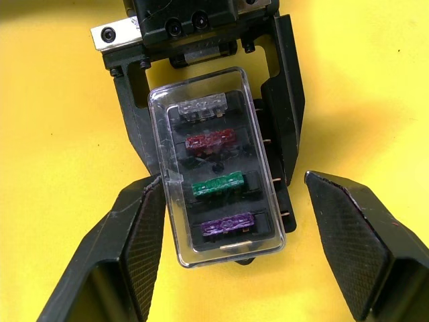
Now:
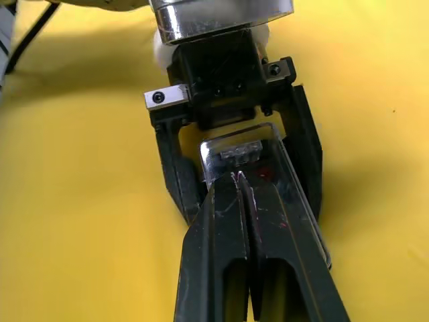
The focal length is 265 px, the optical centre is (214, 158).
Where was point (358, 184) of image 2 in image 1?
[341, 136]
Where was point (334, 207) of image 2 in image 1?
[311, 160]
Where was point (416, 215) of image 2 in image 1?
[395, 171]
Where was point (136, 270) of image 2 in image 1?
hidden
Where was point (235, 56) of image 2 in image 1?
out of view
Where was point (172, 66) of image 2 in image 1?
out of view
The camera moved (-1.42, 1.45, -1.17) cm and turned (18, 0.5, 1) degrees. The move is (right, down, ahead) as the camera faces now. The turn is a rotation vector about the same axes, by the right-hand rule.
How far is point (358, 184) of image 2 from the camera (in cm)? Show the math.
In image 1: (341, 136)
Lens distortion: small
With the camera's turn undone = (341, 136) rotated by (-18, -0.5, -1) degrees = (341, 218)
Shift in y = 218 - 184 = 34 px
Pixels from centre = 218 - 158 = 60 px
Depth = (focal length * move down - pixels from centre * move ahead) / shift = (265 * 1.45 - 60 * (-1.17)) / 34 = (384.25 - (-70.2)) / 34 = 454.45 / 34 = 13.4 cm
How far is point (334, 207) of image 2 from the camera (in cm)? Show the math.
In image 1: (311, 160)
Lens distortion: small
With the camera's turn undone = (311, 160) rotated by (-18, -0.5, -1) degrees = (314, 244)
Shift in y = 244 - 207 = 37 px
Pixels from centre = 244 - 158 = 86 px
Depth = (focal length * move down - pixels from centre * move ahead) / shift = (265 * 1.45 - 86 * (-1.17)) / 37 = (384.25 - (-100.62)) / 37 = 484.87 / 37 = 13.1 cm
